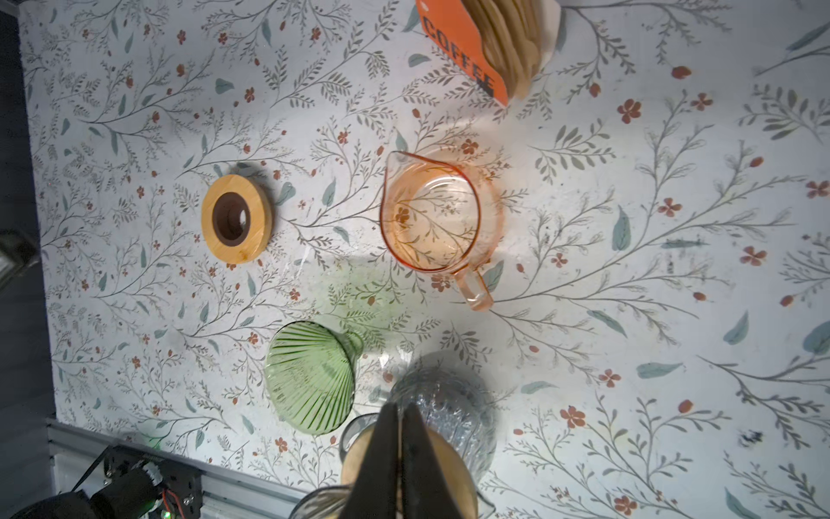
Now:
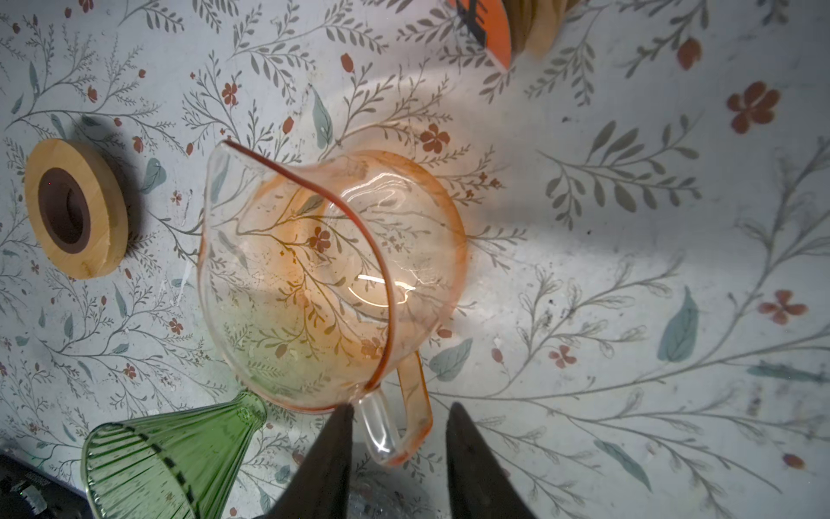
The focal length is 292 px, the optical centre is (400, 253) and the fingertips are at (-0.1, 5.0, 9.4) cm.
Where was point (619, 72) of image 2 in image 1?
[563, 102]
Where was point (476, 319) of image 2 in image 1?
[504, 247]
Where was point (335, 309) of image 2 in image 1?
[413, 258]
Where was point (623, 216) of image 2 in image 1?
[578, 172]
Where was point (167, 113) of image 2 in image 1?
[299, 153]
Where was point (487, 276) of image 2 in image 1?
[508, 219]
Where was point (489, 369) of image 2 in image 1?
[516, 277]
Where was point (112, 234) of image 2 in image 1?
[265, 228]
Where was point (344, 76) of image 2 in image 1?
[414, 120]
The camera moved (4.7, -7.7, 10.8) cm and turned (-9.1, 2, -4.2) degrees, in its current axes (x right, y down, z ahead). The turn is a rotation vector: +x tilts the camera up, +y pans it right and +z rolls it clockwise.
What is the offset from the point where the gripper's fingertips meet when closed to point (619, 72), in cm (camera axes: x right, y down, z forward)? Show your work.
Match in image 1: (563, 102)
Lens distortion: small
Without the rotation = (563, 102) rotated by (9.1, -2, 4.2) degrees = (578, 55)
Disparity in x = 578 − 619 = -41 px
Pixels from centre = 578 − 400 = 178 px
Depth = (focal length × move right − pixels from centre × move ahead) ÷ disparity = (292 × 4.7 − 178 × 10.8) ÷ (-41) = (1372.4 − 1922.4) ÷ (-41) = -550 ÷ (-41) = 13.4 cm
Right of the camera ≈ 10.1 cm
Down from the camera ≈ -7.8 cm
From the fingertips = (right, down, depth) − fingertips = (10.1, -7.8, 13.4) − (-0.1, 5.0, 9.4) = (10.2, -12.8, 4.0) cm
Would closing now pinch that exact spot? no
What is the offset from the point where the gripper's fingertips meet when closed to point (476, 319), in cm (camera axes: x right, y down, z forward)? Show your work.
Match in image 1: (504, 247)
Lens distortion: small
Without the rotation = (504, 247) rotated by (9.1, -2, 4.2) degrees = (496, 208)
Disparity in y = 208 − 319 = -111 px
Pixels from centre = 208 − 253 = -45 px
Depth = (focal length × move down − pixels from centre × move ahead) ÷ disparity = (292 × (-7.7) − (-45) × 10.8) ÷ (-111) = (-2248.4 − (-486)) ÷ (-111) = -1762.4 ÷ (-111) = 15.9 cm
Right of the camera ≈ 4.1 cm
Down from the camera ≈ 3.4 cm
From the fingertips = (right, down, depth) − fingertips = (4.1, 3.4, 15.9) − (-0.1, 5.0, 9.4) = (4.2, -1.6, 6.5) cm
Would closing now pinch that exact spot? no
